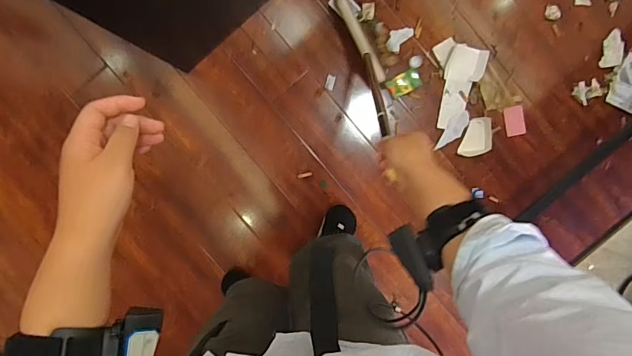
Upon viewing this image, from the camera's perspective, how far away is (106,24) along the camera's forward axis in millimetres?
1019

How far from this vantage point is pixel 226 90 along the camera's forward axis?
1.190 meters

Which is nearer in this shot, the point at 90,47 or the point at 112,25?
the point at 112,25

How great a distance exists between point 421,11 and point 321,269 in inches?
35.06

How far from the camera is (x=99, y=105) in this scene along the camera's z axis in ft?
1.158

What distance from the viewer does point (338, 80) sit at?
3.905 ft

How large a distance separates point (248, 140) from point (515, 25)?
0.798 meters

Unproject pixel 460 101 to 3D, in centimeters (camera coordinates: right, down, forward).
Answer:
(39.7, -21.0, 118.3)

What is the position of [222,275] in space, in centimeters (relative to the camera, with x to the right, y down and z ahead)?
(-26.4, 27.7, 121.8)

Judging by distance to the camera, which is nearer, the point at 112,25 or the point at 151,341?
the point at 151,341

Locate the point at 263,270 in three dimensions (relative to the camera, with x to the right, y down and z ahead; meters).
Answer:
(-0.149, 0.263, 1.223)

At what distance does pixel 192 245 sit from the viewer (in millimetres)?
1214

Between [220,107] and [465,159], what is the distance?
0.701 meters

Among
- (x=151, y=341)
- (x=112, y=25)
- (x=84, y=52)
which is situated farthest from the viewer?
(x=84, y=52)

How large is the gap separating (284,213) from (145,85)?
0.524 m

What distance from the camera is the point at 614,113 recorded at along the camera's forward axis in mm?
1167

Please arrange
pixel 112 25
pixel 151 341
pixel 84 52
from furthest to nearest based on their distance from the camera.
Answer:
pixel 84 52 > pixel 112 25 > pixel 151 341

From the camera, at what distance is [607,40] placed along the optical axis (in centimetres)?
115.5

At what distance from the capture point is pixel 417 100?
119.5cm

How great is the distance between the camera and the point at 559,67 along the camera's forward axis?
1.180m

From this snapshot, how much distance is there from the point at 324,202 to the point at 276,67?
40.0 centimetres

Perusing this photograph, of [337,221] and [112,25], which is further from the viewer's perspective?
[337,221]

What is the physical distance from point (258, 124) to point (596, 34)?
947mm
